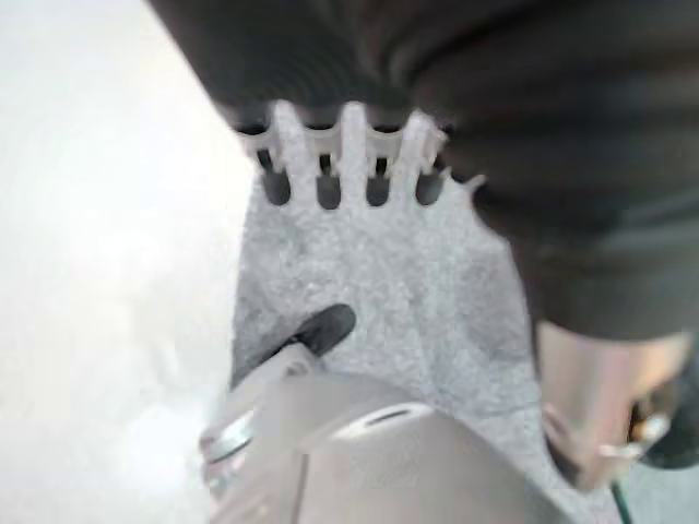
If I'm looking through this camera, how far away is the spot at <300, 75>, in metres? 0.064
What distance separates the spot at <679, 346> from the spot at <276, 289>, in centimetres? 56.0
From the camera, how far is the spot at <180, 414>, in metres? 0.538
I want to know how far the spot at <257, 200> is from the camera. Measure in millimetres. 586
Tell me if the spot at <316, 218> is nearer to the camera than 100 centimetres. Yes.
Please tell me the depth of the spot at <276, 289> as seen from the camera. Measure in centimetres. 57.4
